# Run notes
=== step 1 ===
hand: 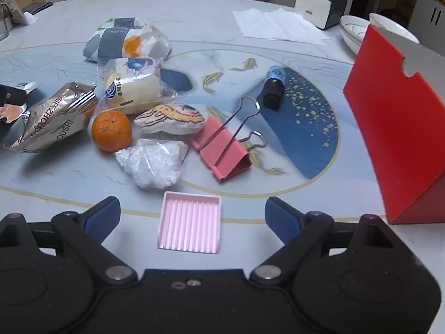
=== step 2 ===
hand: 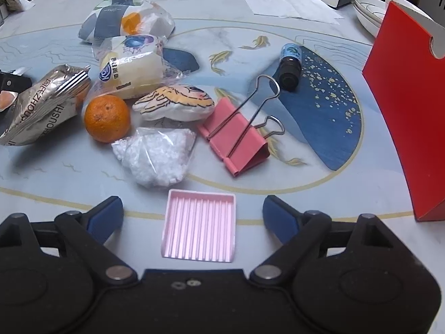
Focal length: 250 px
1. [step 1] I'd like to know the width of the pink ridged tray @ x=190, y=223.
0.044 m.
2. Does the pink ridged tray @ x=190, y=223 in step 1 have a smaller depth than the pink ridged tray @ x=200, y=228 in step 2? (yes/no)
No.
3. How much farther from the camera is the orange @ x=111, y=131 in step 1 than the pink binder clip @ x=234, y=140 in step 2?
0.028 m.
